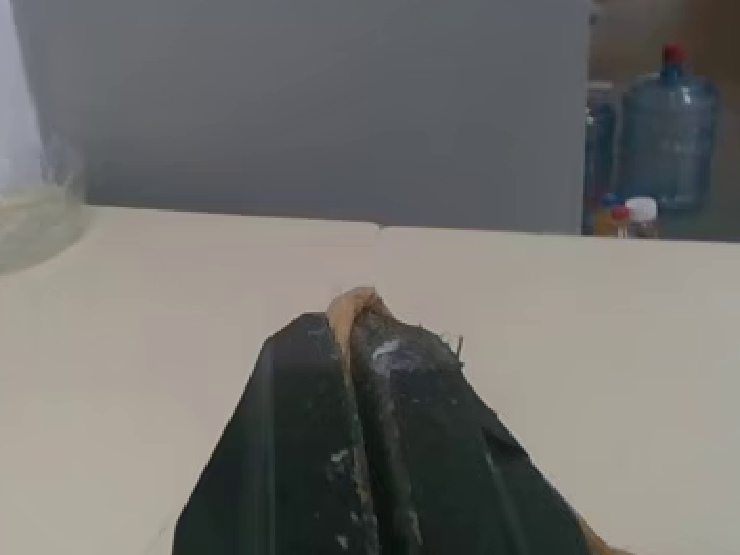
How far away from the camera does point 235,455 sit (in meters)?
0.069

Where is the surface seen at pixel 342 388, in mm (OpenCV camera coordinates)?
(-3, 10, 76)

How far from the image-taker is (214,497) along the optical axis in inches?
2.61

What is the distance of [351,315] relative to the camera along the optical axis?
0.093 metres

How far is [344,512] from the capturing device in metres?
0.063

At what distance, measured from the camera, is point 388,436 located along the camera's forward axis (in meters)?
0.070

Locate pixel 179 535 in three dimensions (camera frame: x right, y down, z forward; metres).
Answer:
(-0.015, 0.020, 0.064)

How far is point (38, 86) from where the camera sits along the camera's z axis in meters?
0.809

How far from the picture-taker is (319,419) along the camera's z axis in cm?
7.1

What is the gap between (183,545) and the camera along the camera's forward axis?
6.3 centimetres

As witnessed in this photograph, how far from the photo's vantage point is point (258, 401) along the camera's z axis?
0.074m

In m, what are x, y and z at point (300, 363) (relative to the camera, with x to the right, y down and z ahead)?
(-0.007, 0.008, 0.079)
